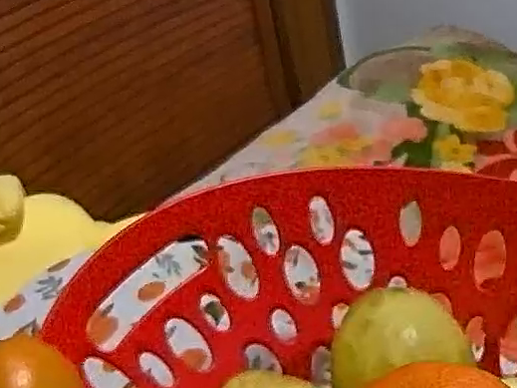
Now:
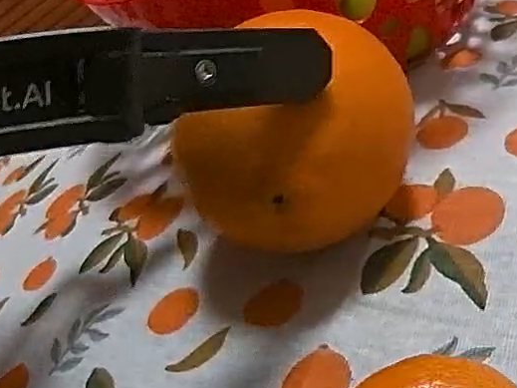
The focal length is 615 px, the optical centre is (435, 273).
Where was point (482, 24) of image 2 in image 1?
out of view
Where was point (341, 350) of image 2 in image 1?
out of view
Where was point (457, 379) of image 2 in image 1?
moved
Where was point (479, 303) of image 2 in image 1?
out of view
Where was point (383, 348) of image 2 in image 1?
out of view
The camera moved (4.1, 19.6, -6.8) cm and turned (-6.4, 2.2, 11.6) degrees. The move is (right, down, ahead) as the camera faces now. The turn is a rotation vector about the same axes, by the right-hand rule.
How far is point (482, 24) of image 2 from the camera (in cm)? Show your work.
Match in image 1: out of view, so can't triangulate
Depth ≈ 30.4 cm
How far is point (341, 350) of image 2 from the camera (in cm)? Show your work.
Match in image 1: out of view, so can't triangulate
Depth ≈ 17.3 cm
